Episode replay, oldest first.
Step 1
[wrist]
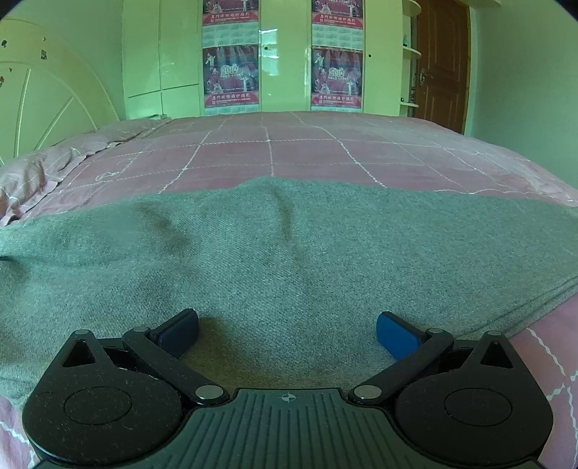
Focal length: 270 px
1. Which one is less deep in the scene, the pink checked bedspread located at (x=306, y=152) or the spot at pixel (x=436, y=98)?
Of the pink checked bedspread located at (x=306, y=152) and the spot at pixel (x=436, y=98), the shallower in depth is the pink checked bedspread located at (x=306, y=152).
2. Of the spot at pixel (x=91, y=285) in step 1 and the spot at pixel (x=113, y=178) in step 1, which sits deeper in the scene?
Between the spot at pixel (x=91, y=285) in step 1 and the spot at pixel (x=113, y=178) in step 1, the more distant from the lens is the spot at pixel (x=113, y=178) in step 1.
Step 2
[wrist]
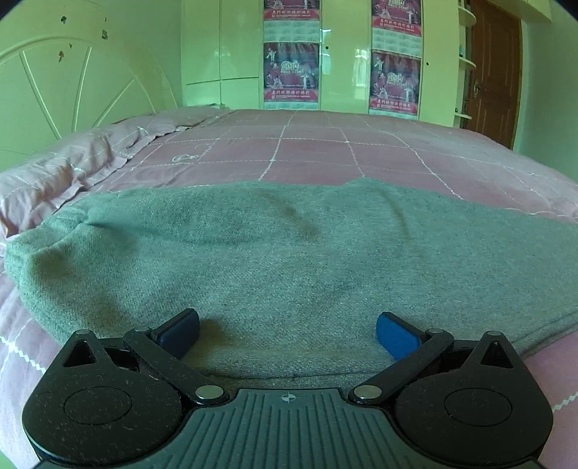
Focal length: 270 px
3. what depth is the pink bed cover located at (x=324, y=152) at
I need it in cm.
Seen from the camera, the pink bed cover located at (x=324, y=152) lies at a depth of 50.2cm.
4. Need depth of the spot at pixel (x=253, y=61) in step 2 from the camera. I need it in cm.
The image puts the spot at pixel (x=253, y=61) in step 2 at a depth of 151.8cm.
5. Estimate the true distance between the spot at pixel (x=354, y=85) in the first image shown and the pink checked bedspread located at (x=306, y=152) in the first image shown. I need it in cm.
A straight line from the spot at pixel (x=354, y=85) in the first image shown to the pink checked bedspread located at (x=306, y=152) in the first image shown would be 162.0cm long.
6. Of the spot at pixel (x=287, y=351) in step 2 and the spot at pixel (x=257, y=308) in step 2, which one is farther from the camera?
Of the pair the spot at pixel (x=257, y=308) in step 2 and the spot at pixel (x=287, y=351) in step 2, the one farther out is the spot at pixel (x=257, y=308) in step 2.
